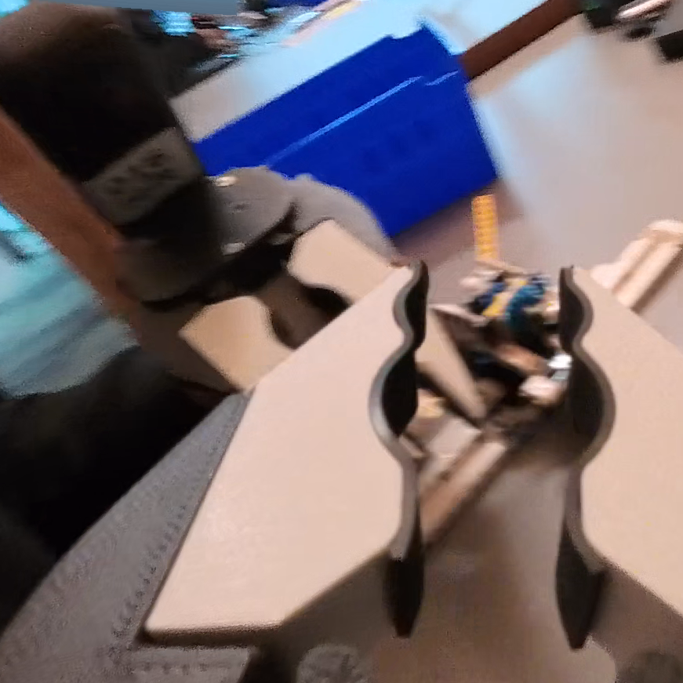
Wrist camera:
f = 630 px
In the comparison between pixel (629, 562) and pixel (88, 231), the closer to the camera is pixel (629, 562).
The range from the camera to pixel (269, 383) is one hundred two millimetres.
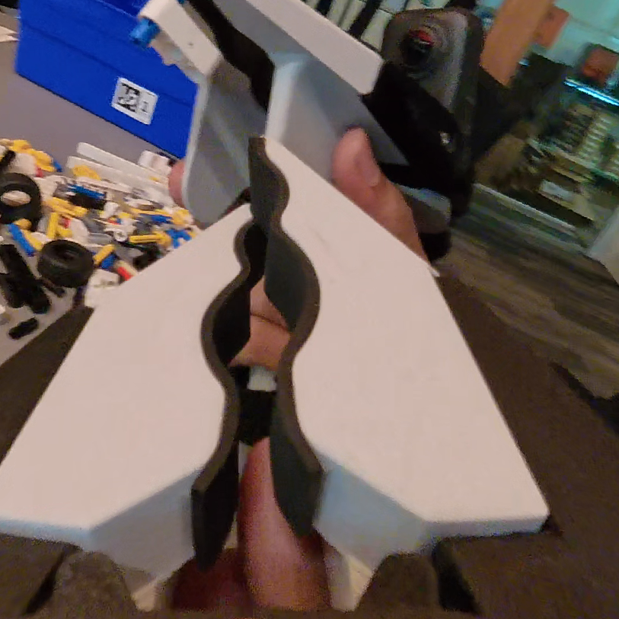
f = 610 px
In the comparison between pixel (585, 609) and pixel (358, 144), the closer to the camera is pixel (585, 609).
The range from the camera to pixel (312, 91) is one hundred seventy millimetres.
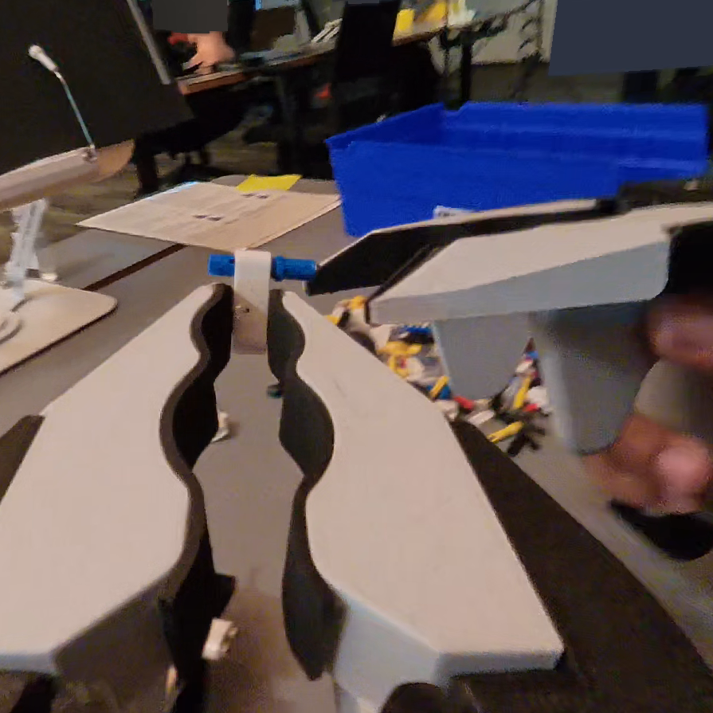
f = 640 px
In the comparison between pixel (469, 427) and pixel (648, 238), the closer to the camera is pixel (469, 427).
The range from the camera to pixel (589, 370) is one hundred sixty-eight millimetres.
